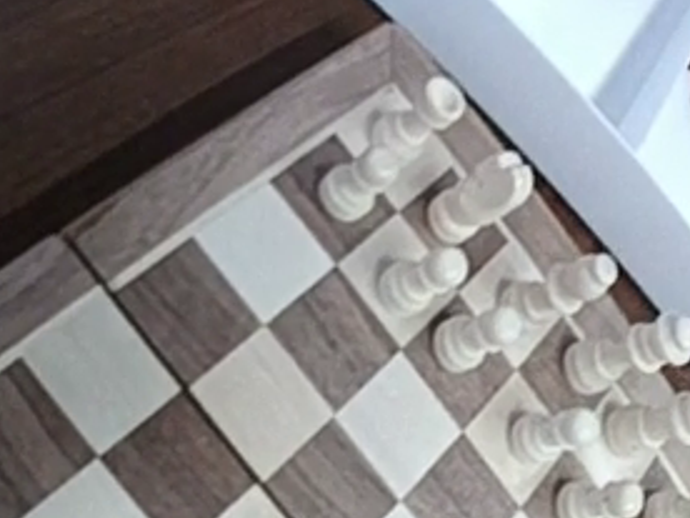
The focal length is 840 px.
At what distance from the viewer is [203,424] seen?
20.6cm

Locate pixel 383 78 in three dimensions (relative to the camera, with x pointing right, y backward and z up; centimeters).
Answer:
(1.3, -27.2, 5.8)

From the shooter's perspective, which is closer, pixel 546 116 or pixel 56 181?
pixel 56 181

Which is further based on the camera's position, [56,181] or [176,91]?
[176,91]

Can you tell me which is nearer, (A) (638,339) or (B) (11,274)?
(B) (11,274)

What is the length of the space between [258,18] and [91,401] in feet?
0.510

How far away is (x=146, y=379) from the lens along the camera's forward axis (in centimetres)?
20.3

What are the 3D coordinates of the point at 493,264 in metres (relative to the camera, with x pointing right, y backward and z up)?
(0.048, -0.269, -0.001)

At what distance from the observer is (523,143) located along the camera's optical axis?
32.1 centimetres

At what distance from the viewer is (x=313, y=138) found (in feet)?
0.821

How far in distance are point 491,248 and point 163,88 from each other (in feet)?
0.383

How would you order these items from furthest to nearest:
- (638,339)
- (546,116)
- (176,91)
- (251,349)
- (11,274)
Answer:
(546,116), (176,91), (638,339), (251,349), (11,274)

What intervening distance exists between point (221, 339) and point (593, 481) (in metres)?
0.132

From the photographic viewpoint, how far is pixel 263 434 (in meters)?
0.213

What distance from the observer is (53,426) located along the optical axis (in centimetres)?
18.9

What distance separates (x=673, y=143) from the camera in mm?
374

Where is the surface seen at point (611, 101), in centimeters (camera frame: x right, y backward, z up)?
(11.9, -35.9, 6.9)

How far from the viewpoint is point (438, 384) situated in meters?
0.243

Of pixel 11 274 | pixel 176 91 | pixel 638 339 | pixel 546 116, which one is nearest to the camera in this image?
pixel 11 274

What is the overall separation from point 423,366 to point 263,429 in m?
0.054

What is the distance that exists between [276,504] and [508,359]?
0.090 m

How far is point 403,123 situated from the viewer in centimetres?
25.2
